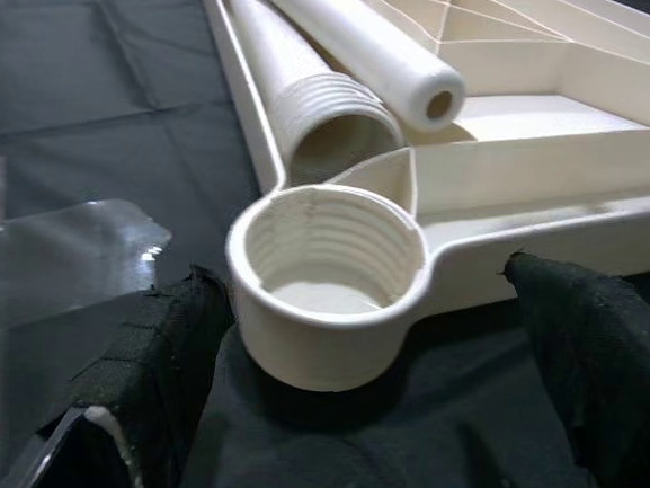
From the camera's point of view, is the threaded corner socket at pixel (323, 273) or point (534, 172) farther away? point (534, 172)
